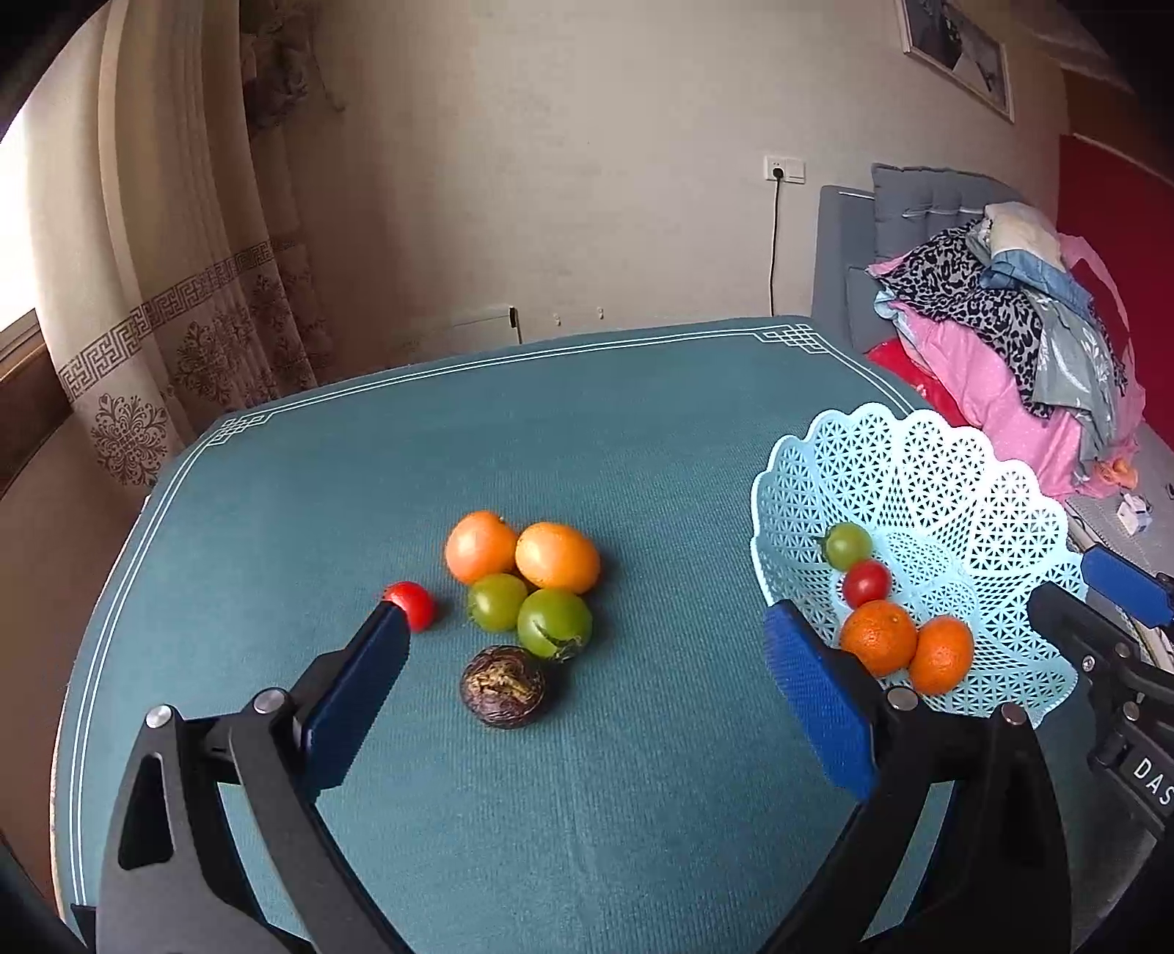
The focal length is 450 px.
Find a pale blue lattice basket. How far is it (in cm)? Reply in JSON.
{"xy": [963, 528], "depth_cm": 21.5}
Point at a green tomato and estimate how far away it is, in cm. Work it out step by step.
Position in the image: (552, 621)
Edges: (518, 616), (590, 632)
Span in pixels = sqrt((590 - 518)^2 + (632 - 616)^2) = 74 px
Real span: about 3.3 cm
Depth = focal length * real span / span in pixels = 450 * 3.3 / 74 = 20.1 cm
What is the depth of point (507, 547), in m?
0.225
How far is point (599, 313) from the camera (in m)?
1.387
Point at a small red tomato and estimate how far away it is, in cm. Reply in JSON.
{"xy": [417, 604], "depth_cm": 21.3}
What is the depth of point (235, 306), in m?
0.636
